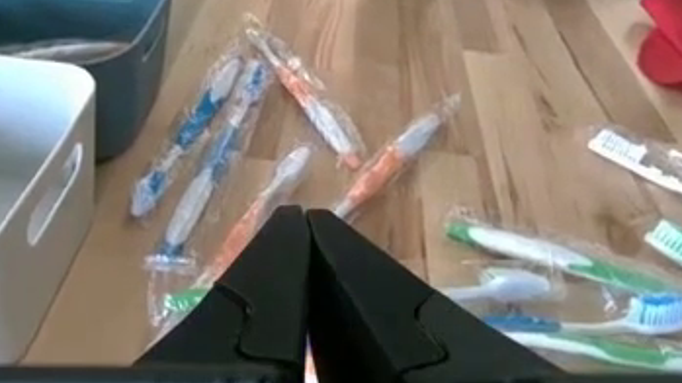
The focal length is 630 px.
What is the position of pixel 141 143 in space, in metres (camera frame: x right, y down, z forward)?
(-0.125, -0.030, 0.383)

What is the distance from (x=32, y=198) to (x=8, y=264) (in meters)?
0.027

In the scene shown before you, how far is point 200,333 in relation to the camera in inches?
2.58

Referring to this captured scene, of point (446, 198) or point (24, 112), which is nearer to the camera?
point (24, 112)

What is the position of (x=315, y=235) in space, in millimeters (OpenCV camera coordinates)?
(-4, 6, 95)

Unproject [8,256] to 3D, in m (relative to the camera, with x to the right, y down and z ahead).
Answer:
(-0.126, 0.025, 0.227)

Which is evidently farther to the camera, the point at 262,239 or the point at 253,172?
the point at 253,172

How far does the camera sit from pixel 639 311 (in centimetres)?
32.5

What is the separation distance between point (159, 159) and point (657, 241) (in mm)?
277

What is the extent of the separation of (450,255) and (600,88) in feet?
0.770

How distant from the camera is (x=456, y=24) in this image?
0.563 meters

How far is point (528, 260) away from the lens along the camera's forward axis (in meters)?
0.349

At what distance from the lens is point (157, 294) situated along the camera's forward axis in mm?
297

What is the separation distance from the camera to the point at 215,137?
1.290 feet

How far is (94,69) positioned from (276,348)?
0.943 feet

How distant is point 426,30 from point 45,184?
382mm

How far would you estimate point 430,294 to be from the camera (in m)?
0.078

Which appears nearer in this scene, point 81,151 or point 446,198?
point 81,151

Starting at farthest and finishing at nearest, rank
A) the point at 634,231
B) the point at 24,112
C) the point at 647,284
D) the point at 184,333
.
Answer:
1. the point at 634,231
2. the point at 647,284
3. the point at 24,112
4. the point at 184,333

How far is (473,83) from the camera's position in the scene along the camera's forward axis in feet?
1.603

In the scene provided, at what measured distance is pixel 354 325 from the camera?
0.246ft

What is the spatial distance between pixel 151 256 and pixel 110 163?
8.5 cm

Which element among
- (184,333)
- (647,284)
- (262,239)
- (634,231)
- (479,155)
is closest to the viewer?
(184,333)
